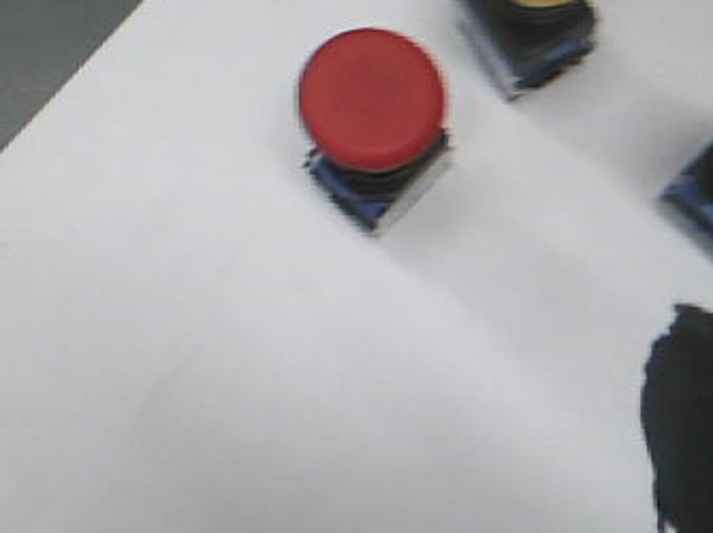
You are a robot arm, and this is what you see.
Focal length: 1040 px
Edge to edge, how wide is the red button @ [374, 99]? Just about 3.6 cm.
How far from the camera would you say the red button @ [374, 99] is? The depth is 26.1 cm.
